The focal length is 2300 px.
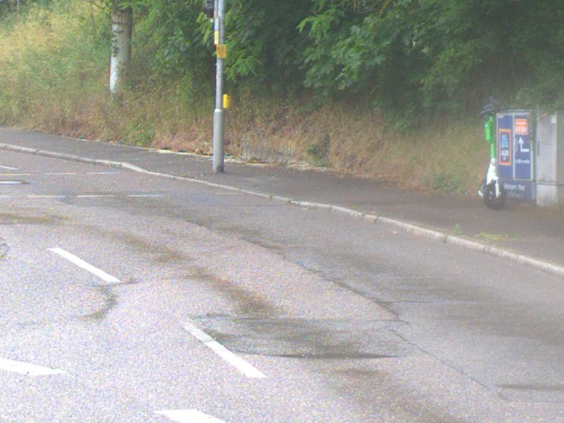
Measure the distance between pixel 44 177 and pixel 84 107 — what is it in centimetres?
969

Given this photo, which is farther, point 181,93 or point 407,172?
point 181,93

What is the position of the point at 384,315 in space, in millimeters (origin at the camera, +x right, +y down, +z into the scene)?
(733, 739, 16665)

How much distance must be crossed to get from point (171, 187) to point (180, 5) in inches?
274

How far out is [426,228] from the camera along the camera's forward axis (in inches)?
964

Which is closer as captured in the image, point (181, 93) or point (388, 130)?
point (388, 130)

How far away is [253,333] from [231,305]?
1.46 m

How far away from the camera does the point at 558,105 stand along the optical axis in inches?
1090

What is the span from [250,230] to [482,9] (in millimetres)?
4491

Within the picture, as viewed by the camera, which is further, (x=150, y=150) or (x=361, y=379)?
(x=150, y=150)

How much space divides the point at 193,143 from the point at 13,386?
26.0 m

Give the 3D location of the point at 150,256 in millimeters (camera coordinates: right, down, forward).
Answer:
(-1192, 408, 20924)

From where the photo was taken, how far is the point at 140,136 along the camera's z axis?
40737mm

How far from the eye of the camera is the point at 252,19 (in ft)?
116

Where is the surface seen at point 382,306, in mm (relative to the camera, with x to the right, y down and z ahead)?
(751, 703, 17322)

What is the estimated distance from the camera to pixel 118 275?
63.6 feet

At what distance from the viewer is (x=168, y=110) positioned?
40.3m

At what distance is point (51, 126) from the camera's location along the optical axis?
43.3 metres

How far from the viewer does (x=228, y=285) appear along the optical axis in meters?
18.5

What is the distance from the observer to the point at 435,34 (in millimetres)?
32065

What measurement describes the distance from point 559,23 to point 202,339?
13.0 metres

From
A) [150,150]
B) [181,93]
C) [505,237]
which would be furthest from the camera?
[181,93]

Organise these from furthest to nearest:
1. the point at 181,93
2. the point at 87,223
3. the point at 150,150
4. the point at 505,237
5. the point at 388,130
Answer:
1. the point at 181,93
2. the point at 150,150
3. the point at 388,130
4. the point at 87,223
5. the point at 505,237
